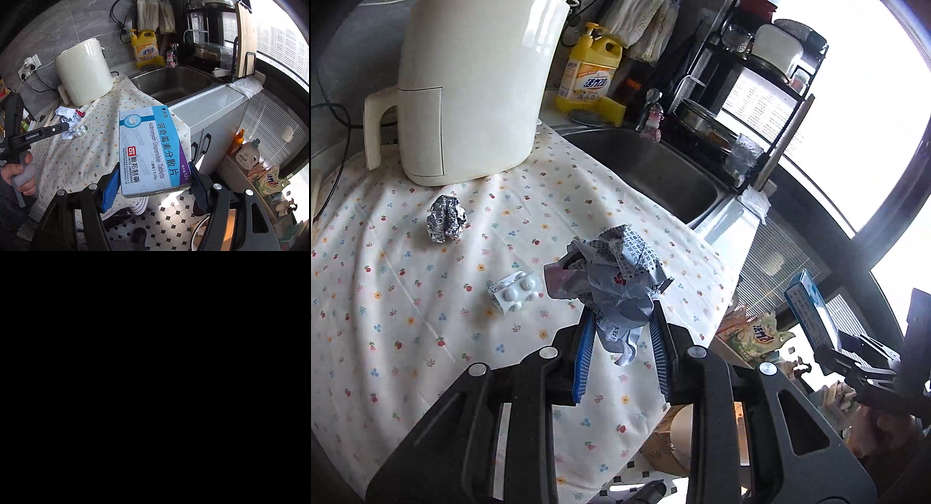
Input: From this vantage point, how far off is the crumpled printed paper wad at [614, 275]? Report lengths in m.
Output: 0.102
Input: Camera-to-cream air fryer at [474, 89] range? Report lengths in m.
Output: 0.167
Input: what is distance of the foil ball at [444, 219] to the camera
Report lengths in m.
Output: 0.181
Input: At what distance from the camera does the blister pack at [515, 293] appear? Report lengths in m.
Output: 0.170
Input: How far away from the viewer does the point at [723, 159] sit? Report lengths in m.
Output: 0.549
